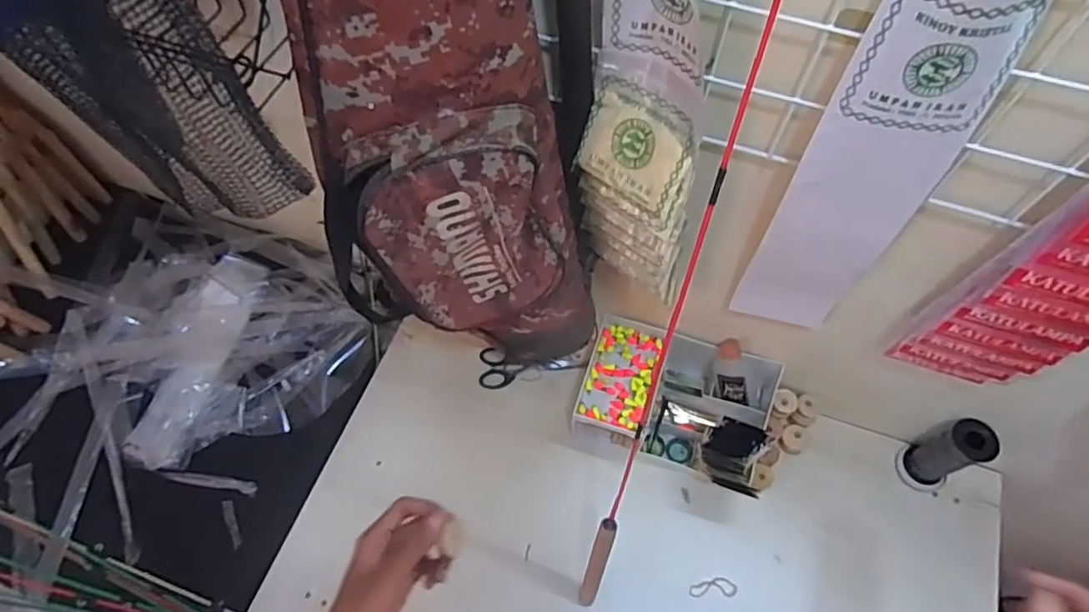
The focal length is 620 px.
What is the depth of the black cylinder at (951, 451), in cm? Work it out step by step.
Edge pixels: (904, 468), (994, 431)
Real size ~ 11.8 cm
Size in the image = sqrt((994 - 904)**2 + (468 - 431)**2) = 97 px
Distance = focal length * real size / size in the image = 620 * 11.8 / 97 = 75.4 cm
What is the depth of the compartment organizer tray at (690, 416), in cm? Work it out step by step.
Edge pixels: (580, 384), (773, 448)
Real size ~ 25.8 cm
Size in the image = sqrt((773 - 580)**2 + (448 - 384)**2) = 203 px
Distance = focal length * real size / size in the image = 620 * 25.8 / 203 = 78.8 cm
